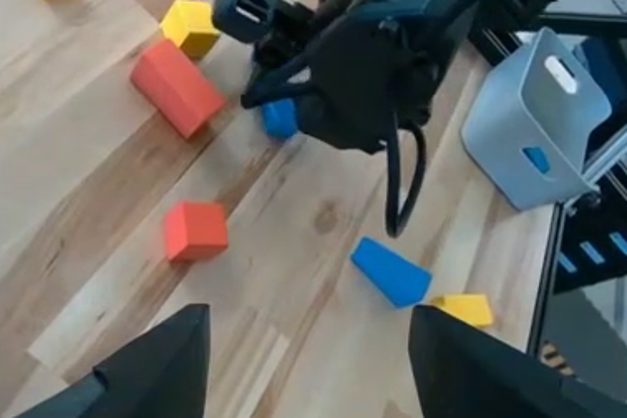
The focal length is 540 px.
If this image were displayed mirrored, would the small yellow block at [468, 302] show up on the left or right half? Left.
Imagine showing someone this image flipped left-to-right; which object would they see farther left, the red-orange block at [170, 78] or the small yellow block at [468, 302]? The small yellow block.
